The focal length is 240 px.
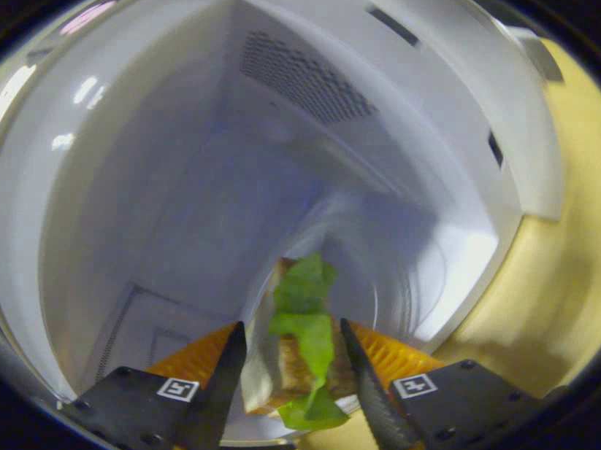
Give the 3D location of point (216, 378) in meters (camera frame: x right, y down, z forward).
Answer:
(-0.032, 0.068, 0.069)

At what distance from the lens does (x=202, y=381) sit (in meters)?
0.063

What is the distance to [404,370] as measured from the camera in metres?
0.071

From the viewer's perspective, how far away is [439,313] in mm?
143

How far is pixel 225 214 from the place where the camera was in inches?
15.96

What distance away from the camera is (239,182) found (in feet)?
1.304

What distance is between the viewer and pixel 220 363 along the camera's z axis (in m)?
0.080

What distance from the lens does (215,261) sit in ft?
1.290

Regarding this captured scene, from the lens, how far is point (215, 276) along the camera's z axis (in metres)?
0.384

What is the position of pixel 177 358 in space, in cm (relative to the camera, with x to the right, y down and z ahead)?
(-5.4, 6.8, 7.8)

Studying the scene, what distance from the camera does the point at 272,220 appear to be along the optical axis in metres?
0.408
